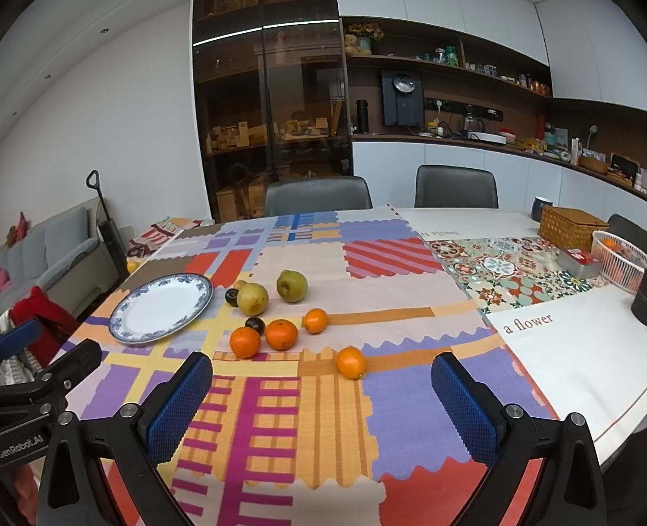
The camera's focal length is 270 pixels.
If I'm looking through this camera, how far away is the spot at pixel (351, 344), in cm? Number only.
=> 32.6
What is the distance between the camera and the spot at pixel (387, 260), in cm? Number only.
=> 52.4
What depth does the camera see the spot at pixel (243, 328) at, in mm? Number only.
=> 317
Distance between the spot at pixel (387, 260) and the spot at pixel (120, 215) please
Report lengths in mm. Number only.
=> 2209
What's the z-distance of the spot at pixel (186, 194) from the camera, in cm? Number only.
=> 170.9
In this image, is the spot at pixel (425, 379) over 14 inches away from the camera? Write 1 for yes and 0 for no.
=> 0
